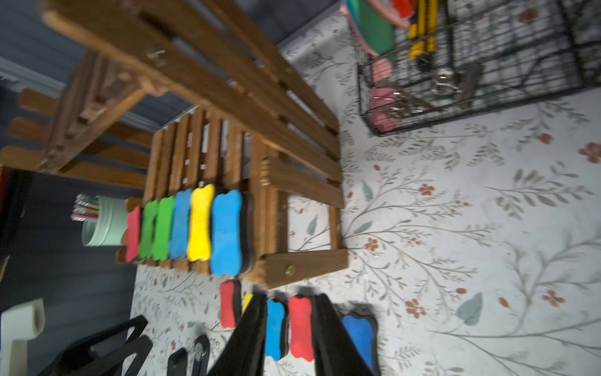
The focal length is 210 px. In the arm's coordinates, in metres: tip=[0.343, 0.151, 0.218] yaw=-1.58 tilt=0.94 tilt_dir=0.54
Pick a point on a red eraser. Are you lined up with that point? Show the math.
Red eraser: pixel (299, 304)
Where the gripper would land if it went straight down: (390, 273)
Gap right in the picture ~ -0.120 m
Gap up in the picture ~ -0.043 m
Picture right, in the arm's axes = (cos(yaw), sin(yaw)) = (cos(-1.58), sin(-1.58)) = (-0.009, -1.000)
Picture up, in the arm's axes = (-sin(yaw), cos(yaw)) = (1.000, -0.009)
Move = gap right * picture right + gap up * picture up = -0.120 * (-0.009, -1.000) + (-0.043) * (1.000, -0.009) = (-0.042, 0.120) m
Target = tip + move = (0.343, 0.151) + (-0.042, 0.120) = (0.301, 0.271) m
Distance to move = sqrt((-0.042)**2 + 0.120**2) = 0.127 m
Lined up (within 0.02 m)? 0.127 >= 0.02, so no
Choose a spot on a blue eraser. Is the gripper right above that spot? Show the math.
Blue eraser: pixel (226, 257)
Where the gripper would land if it went straight down: (390, 273)
Gap right in the picture ~ -0.098 m
Gap up in the picture ~ 0.016 m
Picture right, in the arm's axes = (cos(yaw), sin(yaw)) = (cos(-1.58), sin(-1.58)) = (-0.009, -1.000)
Picture up, in the arm's axes = (-sin(yaw), cos(yaw)) = (1.000, -0.009)
Move = gap right * picture right + gap up * picture up = -0.098 * (-0.009, -1.000) + 0.016 * (1.000, -0.009) = (0.017, 0.098) m
Target = tip + move = (0.343, 0.151) + (0.017, 0.098) = (0.360, 0.249) m
Distance to move = sqrt(0.017**2 + 0.098**2) = 0.099 m
Lined up (within 0.02 m)? 0.099 >= 0.02, so no
